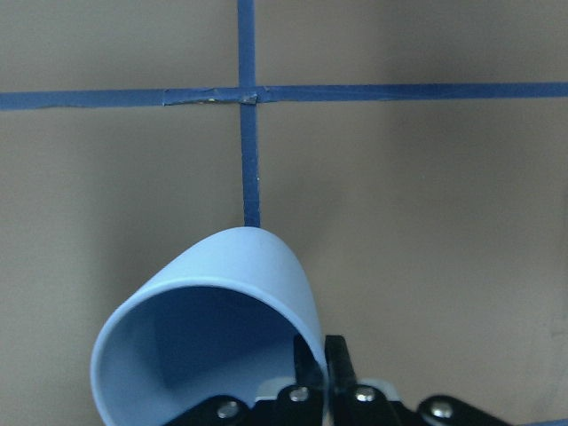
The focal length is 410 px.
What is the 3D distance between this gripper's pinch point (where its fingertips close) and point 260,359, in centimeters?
5.9

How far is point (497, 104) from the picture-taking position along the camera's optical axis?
0.889ft

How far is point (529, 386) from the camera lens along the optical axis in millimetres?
291

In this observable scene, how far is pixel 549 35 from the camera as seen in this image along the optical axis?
0.890ft

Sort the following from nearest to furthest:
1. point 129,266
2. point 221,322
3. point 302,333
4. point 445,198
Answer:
point 302,333, point 221,322, point 129,266, point 445,198

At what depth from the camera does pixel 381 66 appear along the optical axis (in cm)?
25.9

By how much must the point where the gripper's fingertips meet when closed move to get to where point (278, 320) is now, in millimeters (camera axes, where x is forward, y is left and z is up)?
(79, 17, -4)

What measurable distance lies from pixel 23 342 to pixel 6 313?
0.065ft

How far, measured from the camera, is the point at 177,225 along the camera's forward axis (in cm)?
25.3

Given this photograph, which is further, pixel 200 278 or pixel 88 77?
pixel 88 77

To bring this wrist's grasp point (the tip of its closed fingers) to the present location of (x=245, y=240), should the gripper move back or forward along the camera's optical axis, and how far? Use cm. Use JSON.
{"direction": "forward", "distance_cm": 4.2}

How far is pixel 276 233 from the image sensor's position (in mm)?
260

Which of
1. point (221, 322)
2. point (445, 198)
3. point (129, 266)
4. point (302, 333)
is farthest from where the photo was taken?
point (445, 198)

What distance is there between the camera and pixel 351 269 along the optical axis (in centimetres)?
26.8

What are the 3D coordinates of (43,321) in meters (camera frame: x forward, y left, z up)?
(0.248, 0.146, -0.065)

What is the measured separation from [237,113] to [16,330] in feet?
0.613

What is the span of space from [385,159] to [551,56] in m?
0.133

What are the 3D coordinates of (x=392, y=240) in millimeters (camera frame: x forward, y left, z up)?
(270, -70, -17)

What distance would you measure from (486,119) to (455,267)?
100mm

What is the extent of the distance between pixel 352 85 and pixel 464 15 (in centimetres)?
8.6

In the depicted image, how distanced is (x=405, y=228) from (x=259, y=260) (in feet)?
0.424

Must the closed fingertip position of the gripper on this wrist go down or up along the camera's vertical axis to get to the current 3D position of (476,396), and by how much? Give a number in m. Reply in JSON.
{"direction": "down", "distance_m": 0.069}

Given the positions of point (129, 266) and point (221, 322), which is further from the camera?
point (129, 266)

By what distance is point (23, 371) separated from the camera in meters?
0.249

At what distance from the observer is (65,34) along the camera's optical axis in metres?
0.236

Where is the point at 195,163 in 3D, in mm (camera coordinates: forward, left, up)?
(251, 55, 31)
